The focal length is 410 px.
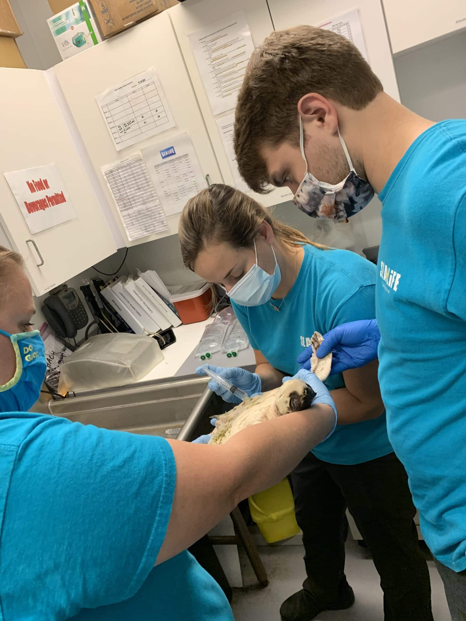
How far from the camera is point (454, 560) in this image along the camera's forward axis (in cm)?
71

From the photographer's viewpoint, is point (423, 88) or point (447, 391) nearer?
point (447, 391)

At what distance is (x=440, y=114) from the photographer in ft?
6.90

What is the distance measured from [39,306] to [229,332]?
3.49 ft

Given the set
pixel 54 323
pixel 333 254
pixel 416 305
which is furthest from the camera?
pixel 54 323

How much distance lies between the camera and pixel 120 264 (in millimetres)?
2852

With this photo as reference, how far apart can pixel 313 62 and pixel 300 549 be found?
211cm

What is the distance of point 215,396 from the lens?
171 cm

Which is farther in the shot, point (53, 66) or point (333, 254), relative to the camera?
point (53, 66)

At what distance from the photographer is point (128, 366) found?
1.95 meters

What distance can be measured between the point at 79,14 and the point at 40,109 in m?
0.53

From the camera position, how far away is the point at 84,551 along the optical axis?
484 mm

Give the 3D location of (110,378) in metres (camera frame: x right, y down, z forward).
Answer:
(-0.60, 0.33, 1.99)

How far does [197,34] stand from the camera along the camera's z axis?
1.90 meters

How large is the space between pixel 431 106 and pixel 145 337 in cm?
191

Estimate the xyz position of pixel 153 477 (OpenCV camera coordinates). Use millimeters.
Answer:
(-100, 211, 514)

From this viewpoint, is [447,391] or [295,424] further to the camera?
[295,424]

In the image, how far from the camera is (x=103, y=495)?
0.49m

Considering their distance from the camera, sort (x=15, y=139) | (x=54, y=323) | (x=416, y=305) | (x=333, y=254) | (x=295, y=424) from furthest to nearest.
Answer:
(x=54, y=323) > (x=15, y=139) > (x=333, y=254) > (x=295, y=424) > (x=416, y=305)

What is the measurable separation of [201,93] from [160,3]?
460 mm

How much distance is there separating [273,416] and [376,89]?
70 centimetres

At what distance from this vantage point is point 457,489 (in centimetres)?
71

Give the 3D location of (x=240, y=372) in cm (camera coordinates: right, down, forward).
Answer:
(3, 21, 140)
